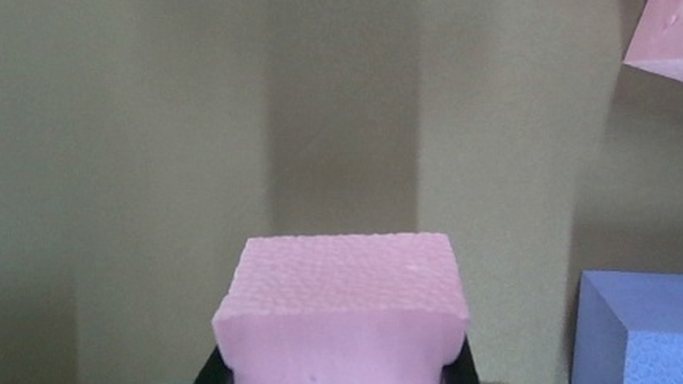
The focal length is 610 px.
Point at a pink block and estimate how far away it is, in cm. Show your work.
Pixel: (339, 328)
Edges: (234, 373), (439, 373)
Size in pixels = 439 − 234 = 205 px
Real size ≈ 4.5 cm
Distance = focal length × real size / size in pixels = 610 × 4.5 / 205 = 13.4 cm
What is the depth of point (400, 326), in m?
0.130
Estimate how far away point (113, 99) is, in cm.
26.1
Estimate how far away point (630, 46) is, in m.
0.248
